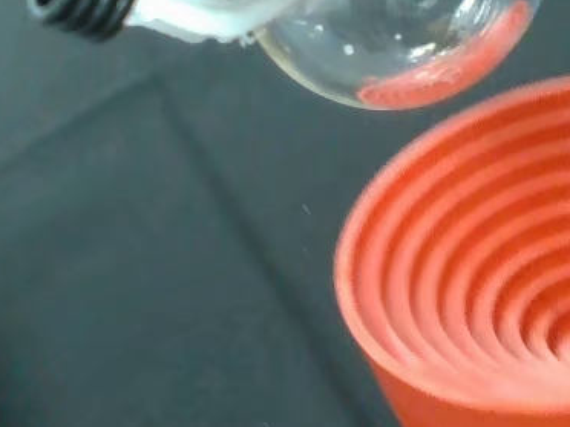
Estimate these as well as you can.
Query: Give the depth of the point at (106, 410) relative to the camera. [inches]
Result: Close to 11 inches.
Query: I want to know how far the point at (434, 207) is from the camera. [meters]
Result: Roughly 0.22 meters.
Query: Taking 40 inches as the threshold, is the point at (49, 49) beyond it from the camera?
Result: Nope.
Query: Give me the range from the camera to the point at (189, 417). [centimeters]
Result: I'd say 26 centimeters.
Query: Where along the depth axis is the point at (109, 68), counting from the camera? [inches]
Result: Looks like 18 inches.
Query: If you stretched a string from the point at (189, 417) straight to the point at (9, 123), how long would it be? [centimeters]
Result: The distance is about 25 centimeters.
